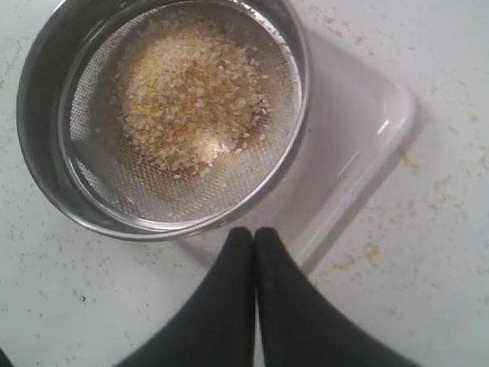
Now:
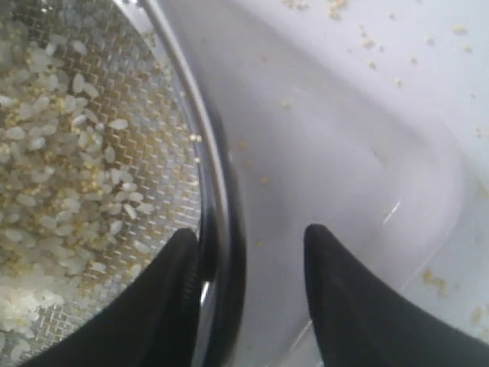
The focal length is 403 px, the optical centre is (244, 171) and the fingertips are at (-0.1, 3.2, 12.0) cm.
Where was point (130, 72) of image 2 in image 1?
[272, 62]
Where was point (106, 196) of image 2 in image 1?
[255, 104]
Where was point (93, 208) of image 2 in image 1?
[249, 108]
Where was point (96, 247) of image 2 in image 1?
[247, 126]
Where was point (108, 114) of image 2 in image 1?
[261, 73]
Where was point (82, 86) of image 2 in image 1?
[253, 62]
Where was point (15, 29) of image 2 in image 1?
[233, 41]
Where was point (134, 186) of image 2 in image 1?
[267, 101]
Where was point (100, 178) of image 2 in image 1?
[254, 96]
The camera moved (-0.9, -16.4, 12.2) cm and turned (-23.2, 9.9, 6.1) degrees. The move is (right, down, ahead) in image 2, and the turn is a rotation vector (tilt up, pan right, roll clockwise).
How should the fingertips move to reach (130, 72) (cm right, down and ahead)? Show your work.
Match in image 1: (272, 62)
Lens distortion: small
Without the rotation = (272, 62) rotated by (23.2, -9.9, -6.1) degrees = (175, -148)
Parallax in y = -148 - 72 = -220 px
Pixels from centre = -148 - 171 = -319 px
Depth = (focal length * move down - pixels from centre * move ahead) / parallax = (403 * (-16.4) - (-319) * 12.2) / (-220) = (-6609.2 - (-3891.8)) / (-220) = -2717.4 / (-220) = 12.4 cm
Right of the camera = (x - centre x) * depth / focal length = (130 - 244) * 12.4 / 403 = -3.5 cm
Down from the camera = (y - centre y) * depth / focal length = (72 - 171) * 12.4 / 403 = -3.0 cm
From the fingertips = (right, down, depth) - fingertips = (-3.5, -3.0, 12.4) - (-0.1, 3.2, 12.0) = (-3.4, -6.2, 0.4) cm
Is that point where the fingertips would close? no
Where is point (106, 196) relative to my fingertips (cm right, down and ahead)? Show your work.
Match in image 1: (255, 104)
Lens distortion: small
Without the rotation = (255, 104) rotated by (23.2, -9.9, -6.1) degrees = (161, -86)
Parallax in y = -86 - 196 = -282 px
Pixels from centre = -86 - 171 = -257 px
Depth = (focal length * move down - pixels from centre * move ahead) / parallax = (403 * (-16.4) - (-257) * 12.2) / (-282) = (-6609.2 - (-3135.4)) / (-282) = -3473.8 / (-282) = 12.3 cm
Right of the camera = (x - centre x) * depth / focal length = (106 - 244) * 12.3 / 403 = -4.2 cm
Down from the camera = (y - centre y) * depth / focal length = (196 - 171) * 12.3 / 403 = 0.8 cm
From the fingertips = (right, down, depth) - fingertips = (-4.2, 0.8, 12.3) - (-0.1, 3.2, 12.0) = (-4.1, -2.4, 0.3) cm
Is that point where the fingertips would close? no
